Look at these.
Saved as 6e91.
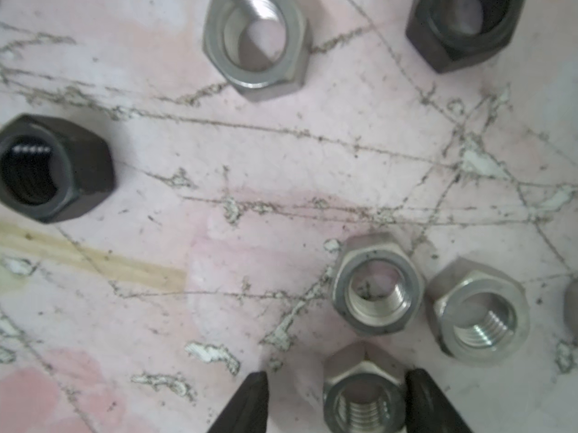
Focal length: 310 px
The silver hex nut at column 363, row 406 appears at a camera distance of 9.3 cm.
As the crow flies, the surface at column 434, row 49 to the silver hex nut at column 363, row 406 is 9.7 cm.
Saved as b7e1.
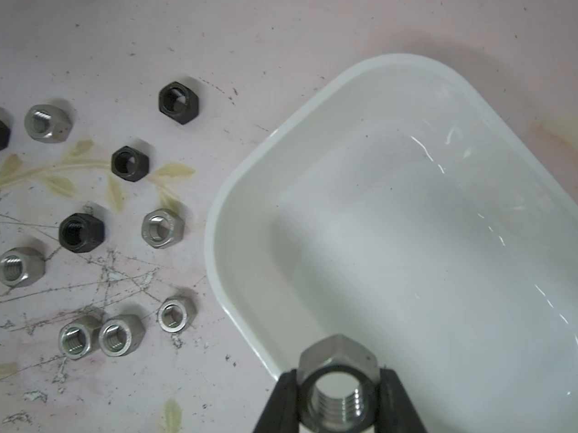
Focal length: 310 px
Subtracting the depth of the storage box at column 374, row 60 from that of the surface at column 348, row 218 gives 5.9 cm.
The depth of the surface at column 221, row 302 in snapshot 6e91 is 9.8 cm.
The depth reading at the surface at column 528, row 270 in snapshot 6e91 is 8.2 cm.
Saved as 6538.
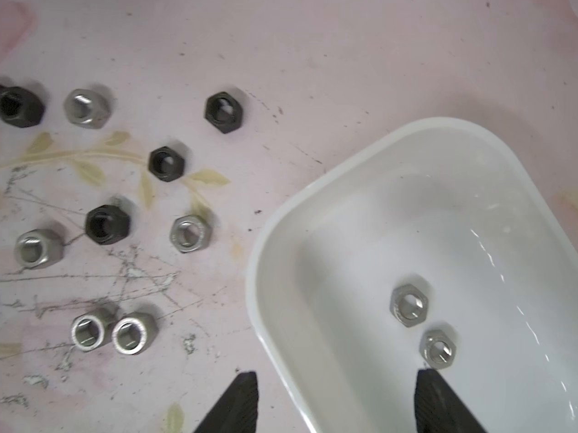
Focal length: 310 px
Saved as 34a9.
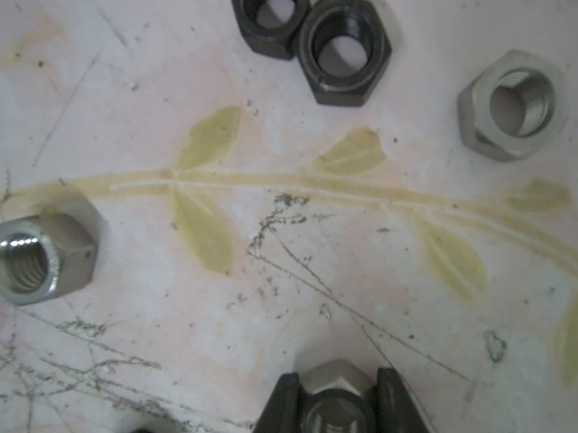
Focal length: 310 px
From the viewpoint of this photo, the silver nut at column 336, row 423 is 8.8 cm away.
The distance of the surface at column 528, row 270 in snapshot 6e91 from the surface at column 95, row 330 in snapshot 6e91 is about 13.4 cm.
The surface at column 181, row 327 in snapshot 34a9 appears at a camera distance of 10.7 cm.
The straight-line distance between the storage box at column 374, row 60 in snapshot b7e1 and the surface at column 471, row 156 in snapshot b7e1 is 8.0 cm.
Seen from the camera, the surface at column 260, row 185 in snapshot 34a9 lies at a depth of 9.9 cm.
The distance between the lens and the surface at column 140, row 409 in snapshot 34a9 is 11.1 cm.
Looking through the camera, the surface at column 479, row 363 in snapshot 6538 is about 20.2 cm away.
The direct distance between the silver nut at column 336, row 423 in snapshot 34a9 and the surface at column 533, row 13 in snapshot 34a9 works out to 12.6 cm.
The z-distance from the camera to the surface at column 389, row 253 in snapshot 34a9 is 9.2 cm.
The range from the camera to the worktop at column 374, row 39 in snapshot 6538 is 23.2 cm.
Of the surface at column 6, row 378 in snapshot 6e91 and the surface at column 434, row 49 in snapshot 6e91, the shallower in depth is the surface at column 434, row 49 in snapshot 6e91.
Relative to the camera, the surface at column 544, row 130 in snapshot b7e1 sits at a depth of 19.0 cm.
